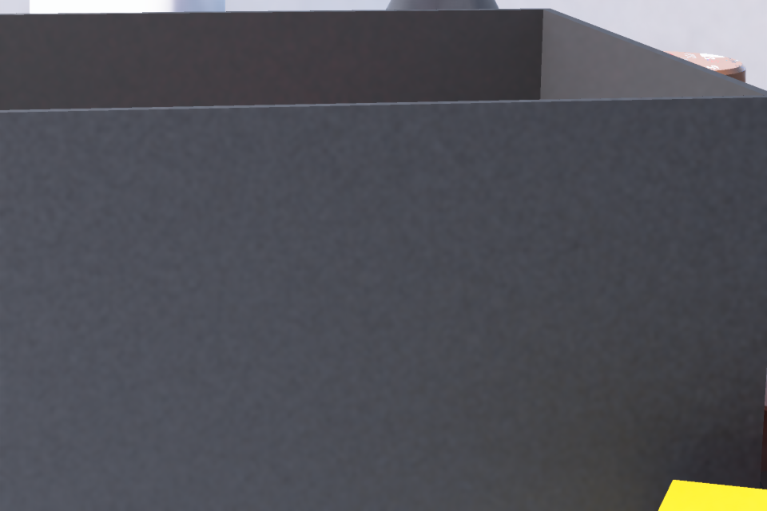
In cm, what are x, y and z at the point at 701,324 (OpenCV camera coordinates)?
(10.9, 2.4, 74.7)

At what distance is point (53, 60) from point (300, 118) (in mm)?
262

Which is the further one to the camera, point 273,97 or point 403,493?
point 273,97

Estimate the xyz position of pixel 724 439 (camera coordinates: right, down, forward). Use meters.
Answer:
(0.119, 0.064, 0.759)

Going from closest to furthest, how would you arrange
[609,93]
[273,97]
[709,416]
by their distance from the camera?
1. [709,416]
2. [609,93]
3. [273,97]

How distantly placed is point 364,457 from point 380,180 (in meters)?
0.095

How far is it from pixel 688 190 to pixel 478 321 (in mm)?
84

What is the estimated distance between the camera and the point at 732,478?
0.763 metres

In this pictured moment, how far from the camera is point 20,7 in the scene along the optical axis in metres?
4.261

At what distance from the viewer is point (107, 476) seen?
2.327 ft

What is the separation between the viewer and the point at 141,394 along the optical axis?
0.706 meters

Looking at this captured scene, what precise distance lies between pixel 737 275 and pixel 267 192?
0.168 m

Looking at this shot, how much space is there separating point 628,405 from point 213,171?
0.168 m

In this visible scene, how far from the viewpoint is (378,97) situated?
38.07 inches

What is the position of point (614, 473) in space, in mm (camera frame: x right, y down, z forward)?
(80, 76, 752)

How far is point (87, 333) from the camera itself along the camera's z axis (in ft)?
2.287

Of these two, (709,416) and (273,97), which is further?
(273,97)

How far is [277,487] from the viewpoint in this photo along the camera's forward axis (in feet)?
2.375

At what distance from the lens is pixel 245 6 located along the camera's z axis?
476.5 centimetres

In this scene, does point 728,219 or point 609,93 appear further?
point 609,93

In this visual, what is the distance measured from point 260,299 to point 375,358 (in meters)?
0.044

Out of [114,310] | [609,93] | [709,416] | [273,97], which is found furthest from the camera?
[273,97]

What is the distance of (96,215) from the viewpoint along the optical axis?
0.689 m
